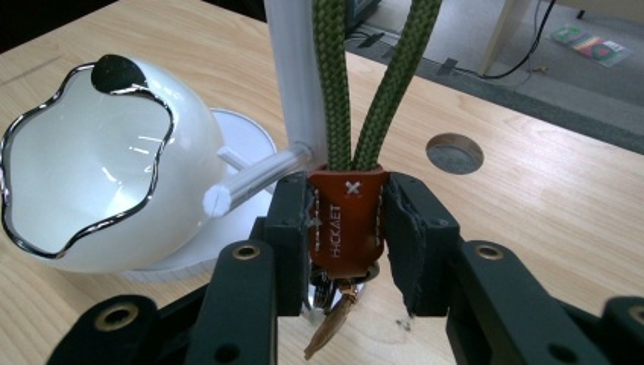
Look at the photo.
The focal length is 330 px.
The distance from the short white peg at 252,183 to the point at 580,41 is 2007 millimeters.
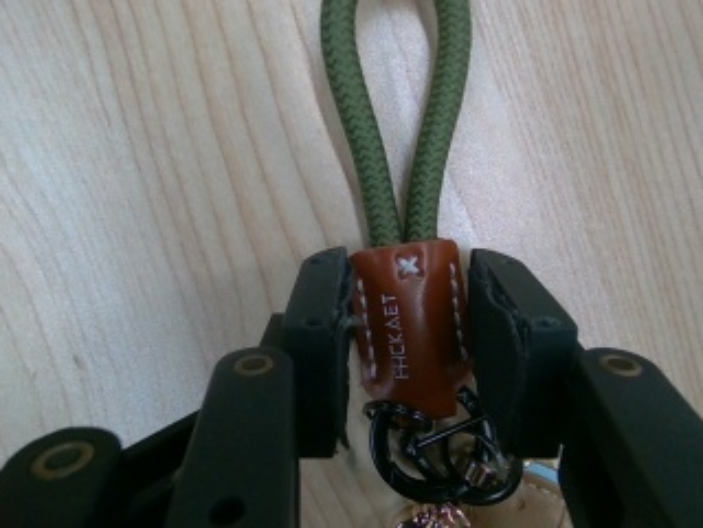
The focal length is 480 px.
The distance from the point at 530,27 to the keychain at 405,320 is 75 millimeters.
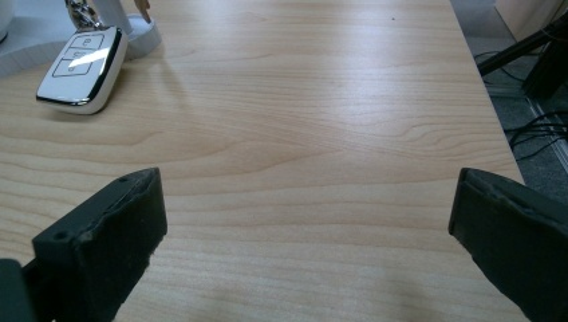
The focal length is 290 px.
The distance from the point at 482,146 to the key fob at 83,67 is 246 millimeters.
